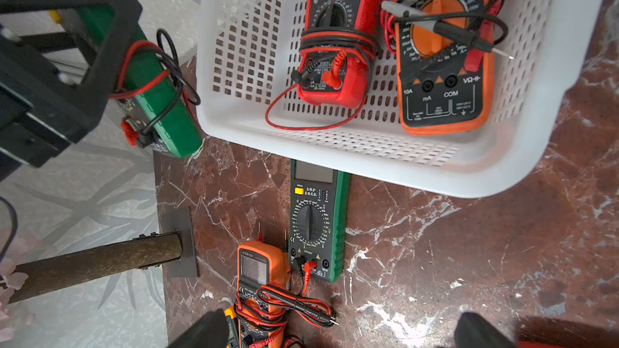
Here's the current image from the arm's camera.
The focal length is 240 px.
Question: Moving leftward in the image from the orange multimeter at (444, 69), is the gripper heading toward or away from the red multimeter at (335, 39)?
Answer: toward

Question: If the arm slides the red multimeter at (335, 39) to the left in the image, does that move it toward or away from the orange multimeter at (444, 69)?
Answer: away from

